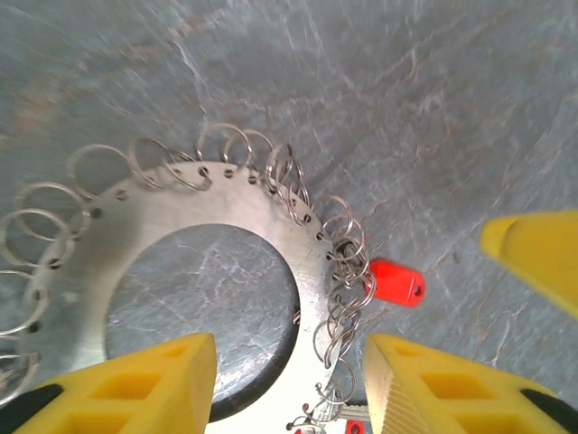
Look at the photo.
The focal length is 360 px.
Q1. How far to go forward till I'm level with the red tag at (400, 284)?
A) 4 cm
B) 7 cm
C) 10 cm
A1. C)

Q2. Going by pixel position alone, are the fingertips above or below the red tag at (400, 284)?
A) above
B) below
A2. B)

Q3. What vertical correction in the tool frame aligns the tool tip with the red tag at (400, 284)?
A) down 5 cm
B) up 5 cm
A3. A)

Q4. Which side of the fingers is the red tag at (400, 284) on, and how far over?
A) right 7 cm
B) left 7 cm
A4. A)

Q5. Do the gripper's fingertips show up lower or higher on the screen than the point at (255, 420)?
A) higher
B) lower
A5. A)

